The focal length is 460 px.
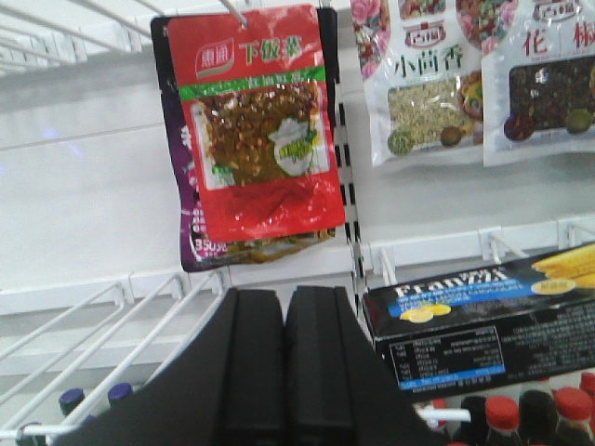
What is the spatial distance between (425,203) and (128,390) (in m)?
0.447

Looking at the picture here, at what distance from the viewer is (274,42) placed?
0.450 metres

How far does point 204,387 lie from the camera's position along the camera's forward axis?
74 mm

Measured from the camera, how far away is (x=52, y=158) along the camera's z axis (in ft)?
1.881

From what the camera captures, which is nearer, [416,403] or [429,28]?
[416,403]

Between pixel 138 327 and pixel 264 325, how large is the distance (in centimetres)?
57.5

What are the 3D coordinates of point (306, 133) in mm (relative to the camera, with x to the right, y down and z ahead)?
(19, -70, 457)

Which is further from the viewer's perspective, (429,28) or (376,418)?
(429,28)

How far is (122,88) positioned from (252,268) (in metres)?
0.267

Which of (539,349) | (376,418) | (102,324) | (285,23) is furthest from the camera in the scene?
(102,324)

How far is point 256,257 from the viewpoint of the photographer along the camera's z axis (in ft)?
1.672

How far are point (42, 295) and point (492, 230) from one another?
1.848ft

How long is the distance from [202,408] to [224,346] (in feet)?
0.065

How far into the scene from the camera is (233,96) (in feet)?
1.474

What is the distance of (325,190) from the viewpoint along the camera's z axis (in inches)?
18.37

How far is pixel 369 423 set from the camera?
0.068 m

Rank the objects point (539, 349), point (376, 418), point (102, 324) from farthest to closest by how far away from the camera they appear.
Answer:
point (102, 324), point (539, 349), point (376, 418)

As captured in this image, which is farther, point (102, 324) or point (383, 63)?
point (102, 324)

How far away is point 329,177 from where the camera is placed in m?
0.466

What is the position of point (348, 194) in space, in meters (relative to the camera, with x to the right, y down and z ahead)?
(0.076, -0.010, 0.569)

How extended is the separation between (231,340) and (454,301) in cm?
20.1

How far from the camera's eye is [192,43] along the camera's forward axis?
1.447 ft

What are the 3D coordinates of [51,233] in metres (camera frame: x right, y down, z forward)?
(-0.305, 0.040, 0.595)
